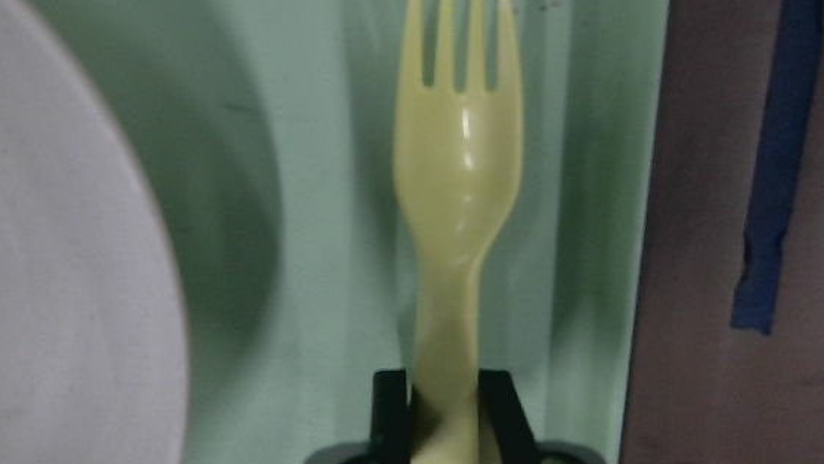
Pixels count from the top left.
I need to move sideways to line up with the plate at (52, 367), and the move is 9 cm to the left.
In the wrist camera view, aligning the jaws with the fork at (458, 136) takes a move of 0 cm to the right and 7 cm up.
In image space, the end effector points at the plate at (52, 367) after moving up.
